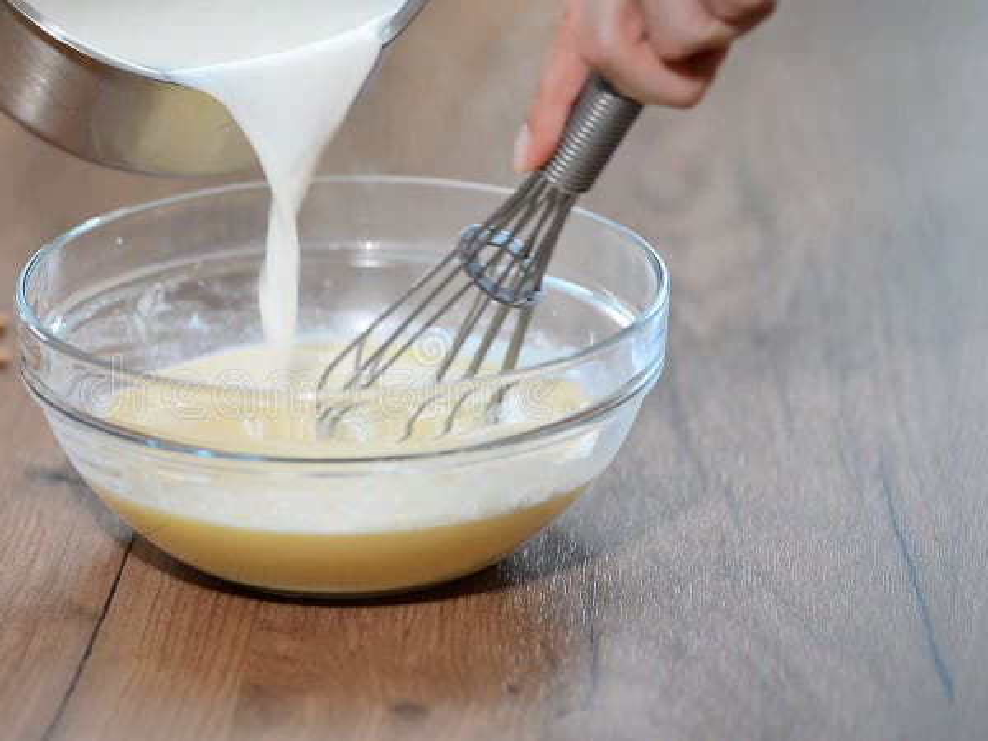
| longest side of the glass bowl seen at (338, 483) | 20 centimeters. |
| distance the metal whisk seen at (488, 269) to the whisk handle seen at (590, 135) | 7 centimeters. |
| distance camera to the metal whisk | 82 centimeters. |
